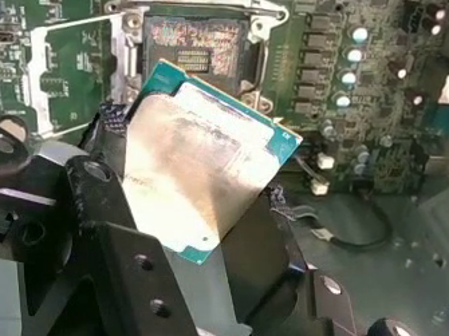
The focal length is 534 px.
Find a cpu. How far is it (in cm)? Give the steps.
Position in the image: (214, 156)
Edges: (126, 129), (252, 202)
Span in the image = √((252 - 126)² + (202 - 129)²) = 146 px
Actual span ≈ 3.9 cm
Depth = focal length × actual span / span in the image = 534 × 3.9 / 146 = 14.3 cm
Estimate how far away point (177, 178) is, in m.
0.138
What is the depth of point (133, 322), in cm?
7.3
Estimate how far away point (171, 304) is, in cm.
8.1
